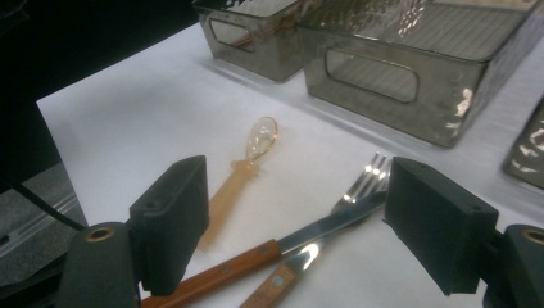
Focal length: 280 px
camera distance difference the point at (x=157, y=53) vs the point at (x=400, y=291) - 30.0 centimetres
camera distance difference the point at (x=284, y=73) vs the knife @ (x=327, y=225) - 13.3 centimetres
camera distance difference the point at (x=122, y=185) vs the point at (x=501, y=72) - 5.7 centimetres
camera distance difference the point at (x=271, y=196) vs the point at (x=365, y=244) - 4.0 centimetres
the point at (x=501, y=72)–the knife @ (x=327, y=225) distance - 17.3 centimetres
